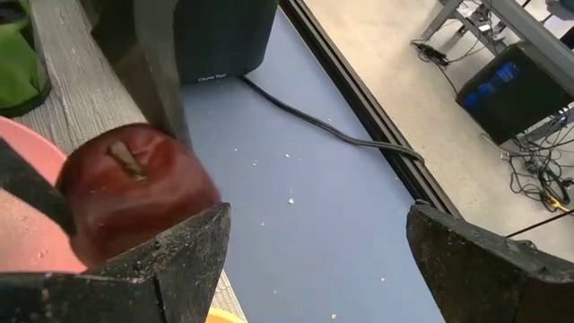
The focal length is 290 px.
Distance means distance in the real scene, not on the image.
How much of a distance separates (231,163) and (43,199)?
0.538ft

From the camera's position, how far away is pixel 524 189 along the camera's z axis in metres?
1.785

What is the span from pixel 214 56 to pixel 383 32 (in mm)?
2253

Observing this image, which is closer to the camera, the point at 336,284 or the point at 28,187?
the point at 28,187

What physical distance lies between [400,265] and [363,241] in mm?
40

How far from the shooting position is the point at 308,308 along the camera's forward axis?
0.218m

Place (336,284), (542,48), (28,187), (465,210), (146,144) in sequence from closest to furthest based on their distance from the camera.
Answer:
(28,187) < (146,144) < (336,284) < (465,210) < (542,48)

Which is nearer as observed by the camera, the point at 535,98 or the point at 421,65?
the point at 535,98

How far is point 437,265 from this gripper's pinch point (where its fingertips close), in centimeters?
4.3

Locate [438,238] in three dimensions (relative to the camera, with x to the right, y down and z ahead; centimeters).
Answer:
(4.4, 2.2, 8.4)

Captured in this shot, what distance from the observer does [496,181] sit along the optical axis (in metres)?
1.740

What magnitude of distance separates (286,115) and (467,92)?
6.970ft

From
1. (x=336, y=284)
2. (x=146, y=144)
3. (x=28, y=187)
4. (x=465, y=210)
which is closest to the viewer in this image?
(x=28, y=187)

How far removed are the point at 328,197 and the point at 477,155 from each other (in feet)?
6.302

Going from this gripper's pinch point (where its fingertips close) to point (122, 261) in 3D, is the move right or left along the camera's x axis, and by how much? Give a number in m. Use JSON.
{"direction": "left", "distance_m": 0.046}

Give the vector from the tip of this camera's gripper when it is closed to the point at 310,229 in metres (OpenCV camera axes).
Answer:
(0.010, 0.039, 0.143)

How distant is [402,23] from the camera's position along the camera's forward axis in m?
2.346

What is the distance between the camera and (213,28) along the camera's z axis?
0.738ft

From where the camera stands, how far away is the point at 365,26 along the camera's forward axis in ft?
6.968

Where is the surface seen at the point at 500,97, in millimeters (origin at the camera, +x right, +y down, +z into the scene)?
(1352, -419, 1818)

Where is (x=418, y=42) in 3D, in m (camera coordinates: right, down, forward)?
(1.004, -0.926, 2.201)

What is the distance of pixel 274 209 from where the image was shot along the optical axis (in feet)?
0.820

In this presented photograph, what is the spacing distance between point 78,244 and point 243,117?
202mm

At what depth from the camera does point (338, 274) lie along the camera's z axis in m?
0.239

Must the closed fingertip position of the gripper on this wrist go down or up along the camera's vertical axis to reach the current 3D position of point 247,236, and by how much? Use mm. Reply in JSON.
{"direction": "down", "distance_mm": 40}

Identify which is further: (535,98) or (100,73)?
(535,98)

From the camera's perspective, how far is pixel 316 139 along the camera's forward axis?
0.307 m
